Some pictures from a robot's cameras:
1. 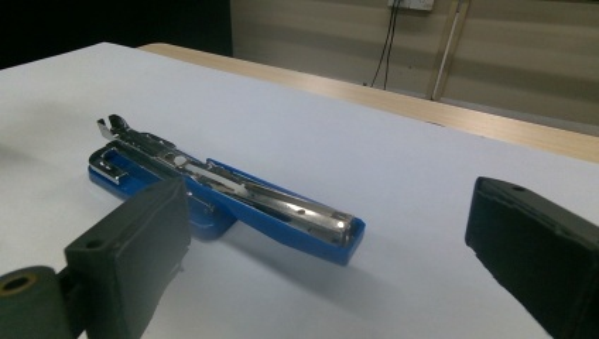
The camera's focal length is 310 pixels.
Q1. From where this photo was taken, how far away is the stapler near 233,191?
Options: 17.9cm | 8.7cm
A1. 17.9cm

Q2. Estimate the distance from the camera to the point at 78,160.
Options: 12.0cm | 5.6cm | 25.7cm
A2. 25.7cm

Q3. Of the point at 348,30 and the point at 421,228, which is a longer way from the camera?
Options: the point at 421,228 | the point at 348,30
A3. the point at 348,30

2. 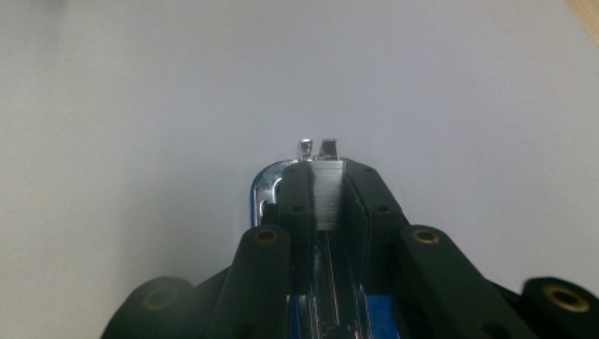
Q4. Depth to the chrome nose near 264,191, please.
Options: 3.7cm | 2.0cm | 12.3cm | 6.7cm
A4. 12.3cm

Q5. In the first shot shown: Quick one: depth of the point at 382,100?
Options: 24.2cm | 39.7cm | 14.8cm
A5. 39.7cm

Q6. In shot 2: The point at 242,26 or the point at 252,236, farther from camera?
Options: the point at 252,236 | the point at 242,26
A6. the point at 242,26

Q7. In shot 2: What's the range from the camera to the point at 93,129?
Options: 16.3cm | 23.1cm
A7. 16.3cm

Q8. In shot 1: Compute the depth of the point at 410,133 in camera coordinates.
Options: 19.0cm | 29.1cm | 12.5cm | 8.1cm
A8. 29.1cm

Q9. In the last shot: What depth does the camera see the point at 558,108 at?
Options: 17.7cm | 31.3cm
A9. 17.7cm

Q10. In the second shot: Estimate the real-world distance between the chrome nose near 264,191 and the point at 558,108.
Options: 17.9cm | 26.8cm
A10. 17.9cm

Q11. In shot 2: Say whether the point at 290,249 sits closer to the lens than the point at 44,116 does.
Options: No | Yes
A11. Yes

